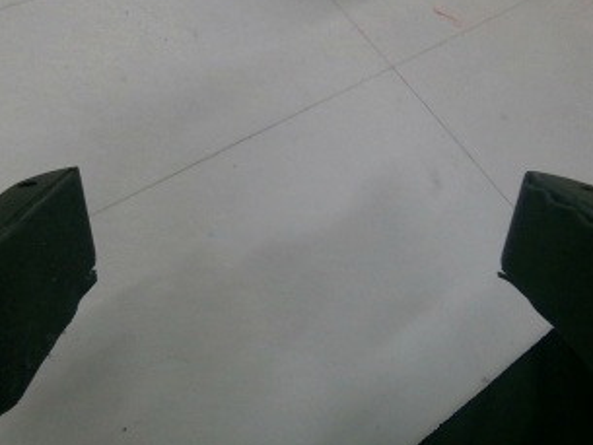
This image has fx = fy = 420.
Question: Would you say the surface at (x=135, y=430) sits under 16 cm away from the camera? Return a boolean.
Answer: True

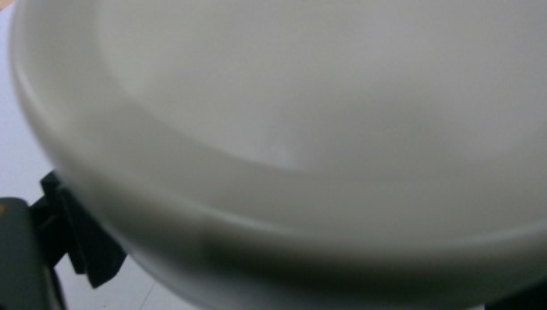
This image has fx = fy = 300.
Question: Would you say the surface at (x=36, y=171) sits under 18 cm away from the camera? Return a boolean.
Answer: False

